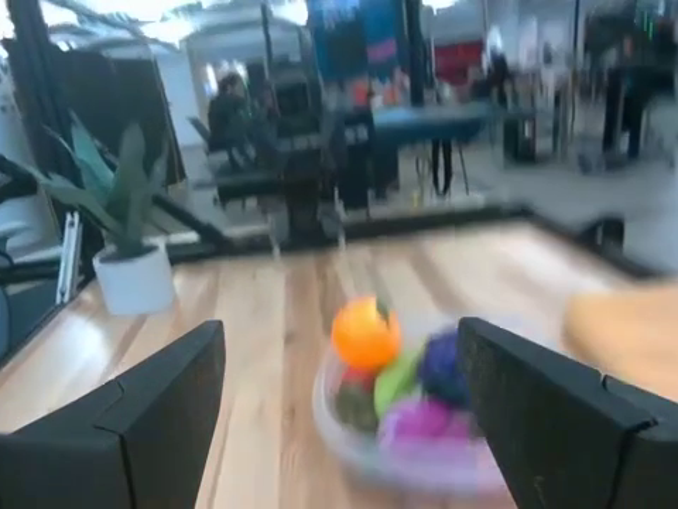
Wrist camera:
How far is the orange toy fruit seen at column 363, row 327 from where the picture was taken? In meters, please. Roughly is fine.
0.35 m
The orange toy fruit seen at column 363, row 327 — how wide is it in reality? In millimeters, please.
52 mm
